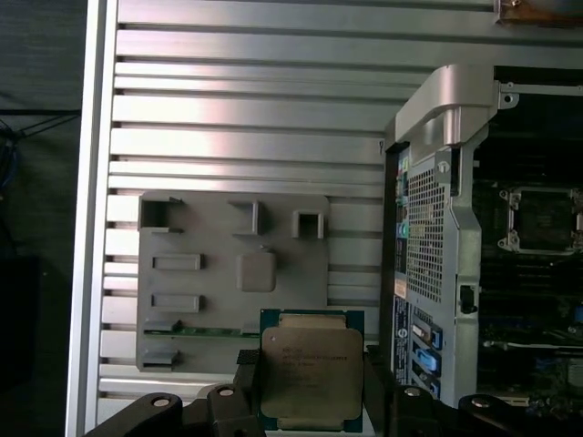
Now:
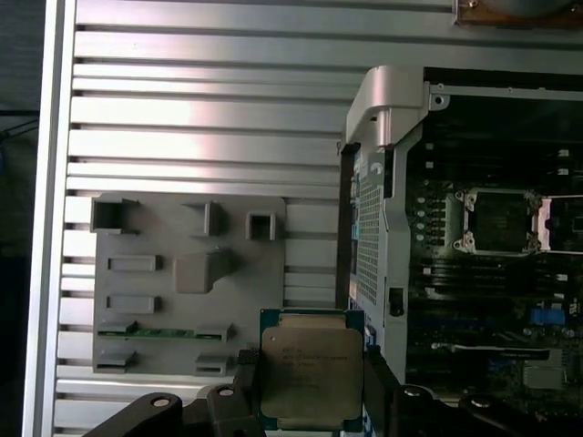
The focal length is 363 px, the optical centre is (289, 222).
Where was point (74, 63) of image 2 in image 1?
[116, 61]
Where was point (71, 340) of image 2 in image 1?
[114, 339]
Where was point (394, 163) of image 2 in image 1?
[461, 161]
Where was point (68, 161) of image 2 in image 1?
[110, 160]
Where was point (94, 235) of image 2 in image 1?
[137, 234]
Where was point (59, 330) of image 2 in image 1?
[102, 329]
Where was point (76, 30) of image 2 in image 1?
[117, 29]
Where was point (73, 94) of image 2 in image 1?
[115, 92]
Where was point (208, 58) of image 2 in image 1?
[251, 57]
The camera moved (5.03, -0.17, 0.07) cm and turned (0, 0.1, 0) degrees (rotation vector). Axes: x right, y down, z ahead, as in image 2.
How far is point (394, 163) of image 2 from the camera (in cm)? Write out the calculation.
In image 1: (461, 161)
Lens distortion: small
With the camera's turn undone = (461, 161) rotated by (0, -0.1, 0) degrees = (460, 161)
Shift in x = 460 - 394 = 66 px
Pixels from centre = 460 - 289 = 171 px
Depth = (focal length * move right - pixels from centre * move ahead) / shift = (363 * 5.03 - 171 * 0.07) / 66 = (1825.89 - 11.97) / 66 = 1813.92 / 66 = 27.5 cm
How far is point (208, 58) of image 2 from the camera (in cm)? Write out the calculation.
In image 1: (251, 57)
Lens distortion: small
With the camera's turn undone = (251, 57) rotated by (0, -0.1, 0) degrees = (250, 57)
Shift in x = 250 - 208 = 42 px
Pixels from centre = 250 - 289 = -39 px
Depth = (focal length * move right - pixels from centre * move ahead) / shift = (363 * 5.03 - (-39) * 0.07) / 42 = (1825.89 - (-2.73)) / 42 = 1828.62 / 42 = 43.5 cm
